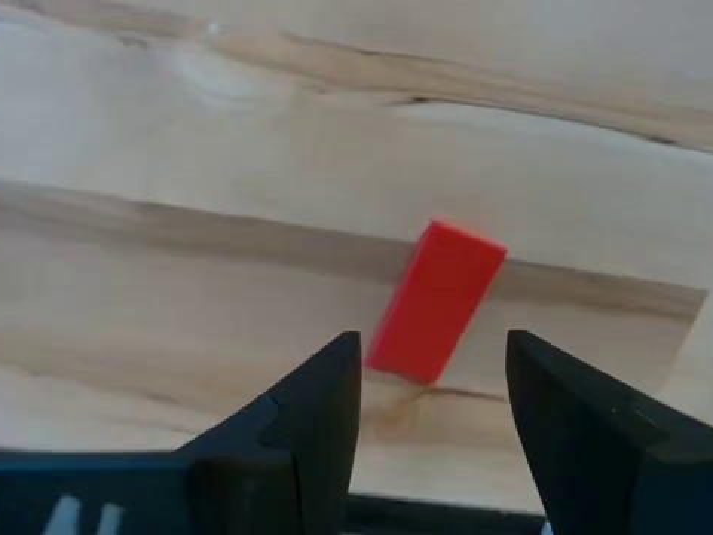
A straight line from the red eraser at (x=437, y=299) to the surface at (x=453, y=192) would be 28 mm long.
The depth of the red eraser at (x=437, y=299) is 126 mm.
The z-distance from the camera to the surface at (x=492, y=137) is 110 mm.
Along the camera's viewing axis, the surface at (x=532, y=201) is 116 mm out.
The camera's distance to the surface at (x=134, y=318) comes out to 137 mm.
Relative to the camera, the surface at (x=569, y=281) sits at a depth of 124 mm.
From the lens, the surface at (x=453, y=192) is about 116 mm away.
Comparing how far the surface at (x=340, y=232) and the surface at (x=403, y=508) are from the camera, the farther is the surface at (x=403, y=508).
